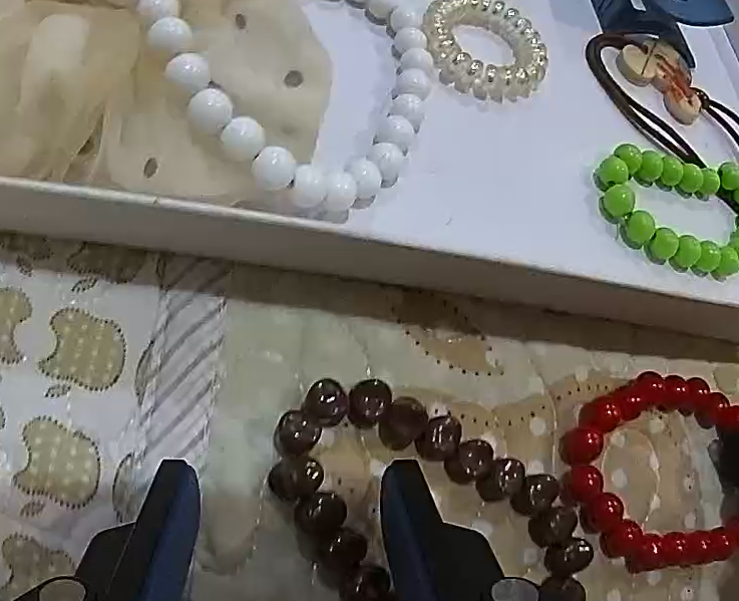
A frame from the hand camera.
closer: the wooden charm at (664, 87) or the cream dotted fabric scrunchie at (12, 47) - The cream dotted fabric scrunchie.
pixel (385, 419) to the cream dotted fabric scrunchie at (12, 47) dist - 119 mm.
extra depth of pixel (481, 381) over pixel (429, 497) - 41 mm.
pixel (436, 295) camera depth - 152 mm.
